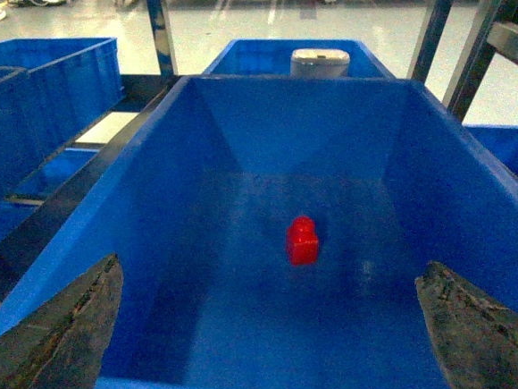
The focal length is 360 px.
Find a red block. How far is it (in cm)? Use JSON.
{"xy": [302, 243], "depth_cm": 42.9}
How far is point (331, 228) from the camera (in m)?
0.510
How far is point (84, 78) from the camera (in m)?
0.838
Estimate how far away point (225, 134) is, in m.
0.597
